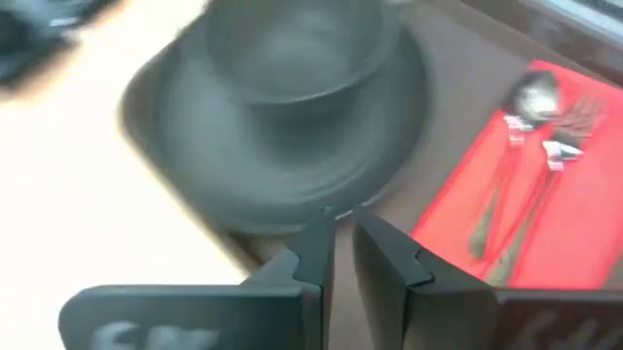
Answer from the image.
How far must the arm move sideways so the gripper is aligned with the spoon at (531, 105) (cm)? Roughly is fine.
Right: 17 centimetres.
Which way is the red napkin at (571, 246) from the hand, and how far along each of the hand's axes (cm)? Roughly is fine.
Right: 17 centimetres, then down: 6 centimetres, then forward: 9 centimetres.
How far does the arm still need to advance before the fingertips are even with the spoon at (531, 105) (cm)? Roughly is fine.
17 centimetres.
What is the vertical displacement of the spoon at (531, 105) from the gripper axis in the end effector's frame (cm)? Roughly is fine.
Up: 2 centimetres.
Find the left/right offset of the fork at (574, 124) relative to the tips of the gripper. In cm, please. Roughly is fine.
Right: 20 centimetres.
What forward distance along the gripper's axis separates the fingertips from the fork at (574, 124) (cm)? Roughly is fine.
15 centimetres.
